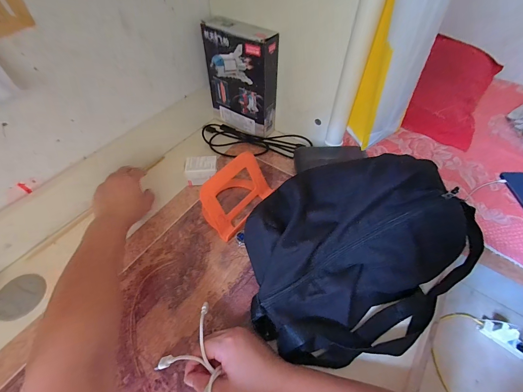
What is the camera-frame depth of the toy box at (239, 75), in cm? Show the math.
Opposite edges: (240, 21), (240, 130)
Physical size across the view: about 23.5 cm
Size in pixels = 130 - 21 = 109 px
Focal length: about 260 px
Distance from the camera = focal length * physical size / size in pixels = 260 * 23.5 / 109 = 56.1 cm
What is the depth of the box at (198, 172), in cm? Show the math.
Opposite edges: (184, 170), (216, 170)
Physical size across the view: about 6.4 cm
Size in pixels = 216 - 184 = 32 px
Distance from the camera = focal length * physical size / size in pixels = 260 * 6.4 / 32 = 52.0 cm
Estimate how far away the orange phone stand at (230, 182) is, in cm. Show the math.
Opposite edges: (205, 220), (261, 171)
Physical size across the view: about 13.1 cm
Size in pixels = sqrt((261 - 205)^2 + (220 - 171)^2) = 74 px
Distance from the camera = focal length * physical size / size in pixels = 260 * 13.1 / 74 = 46.0 cm
